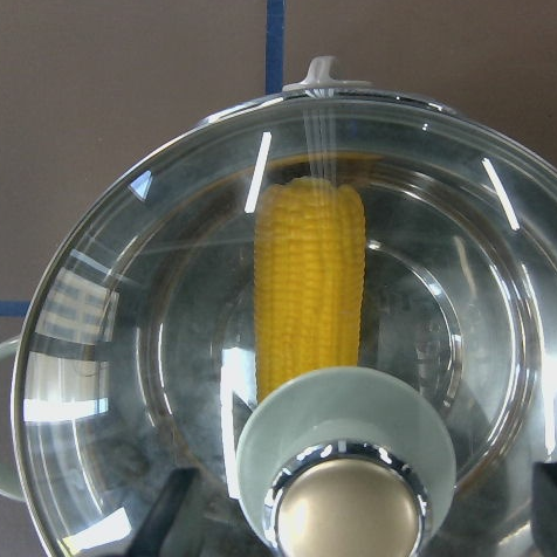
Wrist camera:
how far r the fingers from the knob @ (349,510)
1.9 cm.

